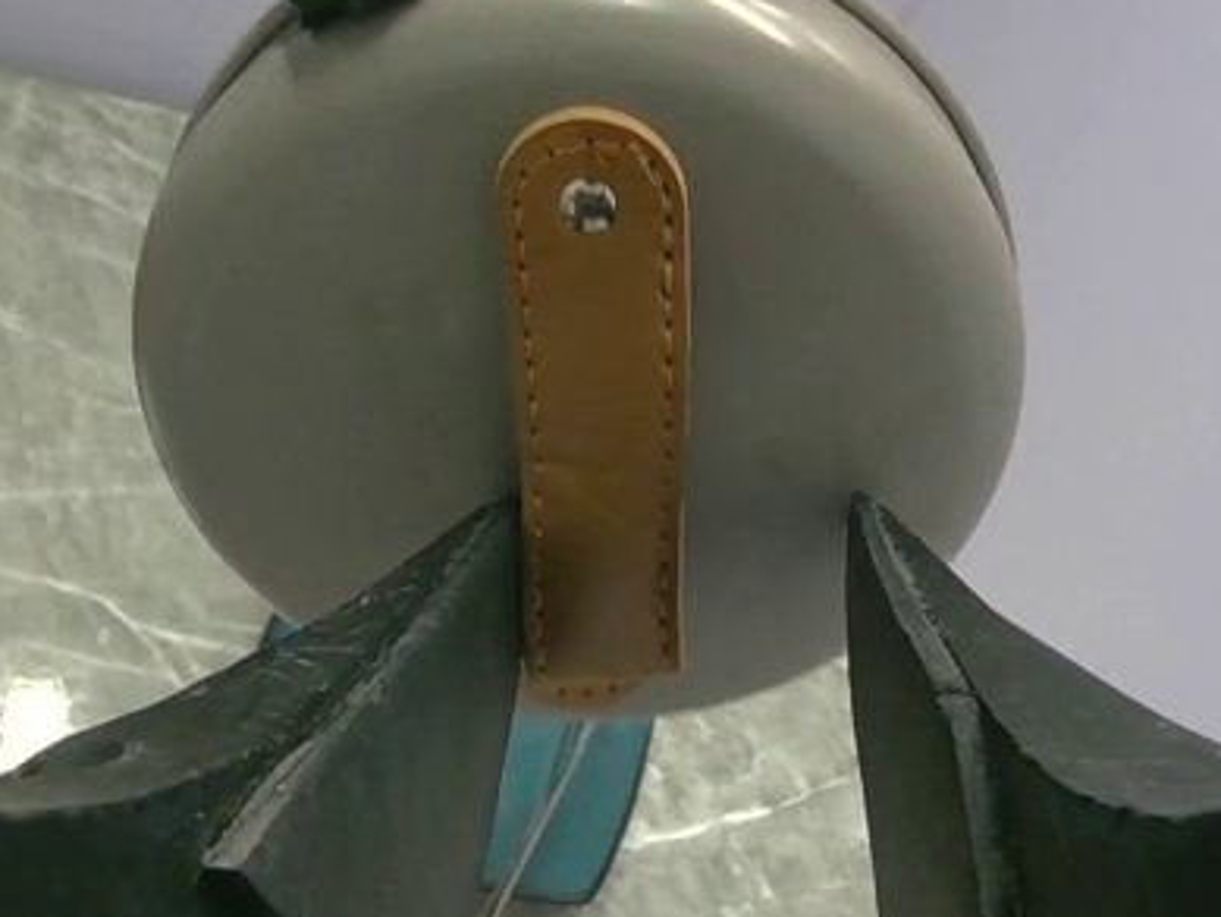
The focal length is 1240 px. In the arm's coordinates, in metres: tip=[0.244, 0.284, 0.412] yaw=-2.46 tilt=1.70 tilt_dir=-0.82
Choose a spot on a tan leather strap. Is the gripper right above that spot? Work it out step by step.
Tan leather strap: at (597, 390)
Spot straight below the gripper: (679, 532)
Gap right in the image ≈ -0.020 m
Gap up in the image ≈ -0.003 m
Image right, in the arm's axes = (cos(yaw), sin(yaw)) = (cos(-2.46), sin(-2.46)) = (-0.777, -0.630)
Image up, in the arm's axes = (-sin(yaw), cos(yaw)) = (0.630, -0.777)
Move = gap right · image right + gap up · image up = -0.020 · (-0.777, -0.630) + (-0.003) · (0.630, -0.777) = (0.014, 0.015) m
Goal = tip + move = (0.244, 0.284) + (0.014, 0.015) = (0.258, 0.299) m
Length of the move = √(0.014² + 0.015²) = 0.021 m
Lined up (within 0.02 m)? 0.021 ≥ 0.02, so no
